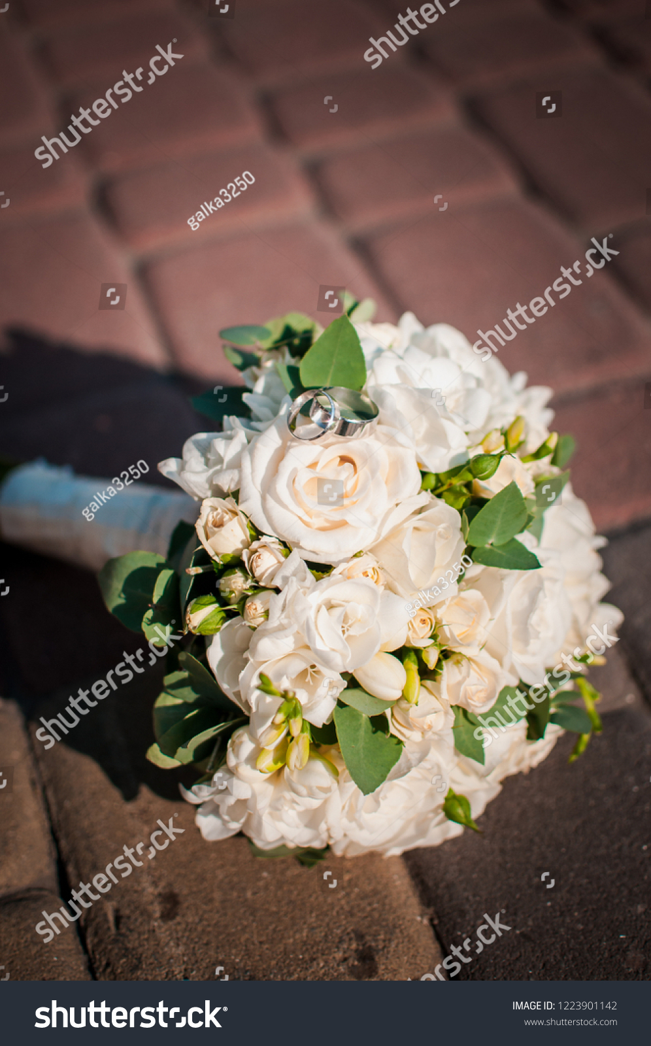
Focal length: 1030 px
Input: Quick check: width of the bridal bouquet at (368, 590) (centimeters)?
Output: 21.5 cm
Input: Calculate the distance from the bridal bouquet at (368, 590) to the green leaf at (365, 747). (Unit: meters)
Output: 0.066 m
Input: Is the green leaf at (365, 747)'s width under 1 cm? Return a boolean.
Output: false
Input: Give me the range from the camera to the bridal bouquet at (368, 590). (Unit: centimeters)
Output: 38.2 cm
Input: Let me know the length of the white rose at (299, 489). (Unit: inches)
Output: 2.7 in
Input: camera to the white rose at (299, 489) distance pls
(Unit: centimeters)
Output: 38.6 cm
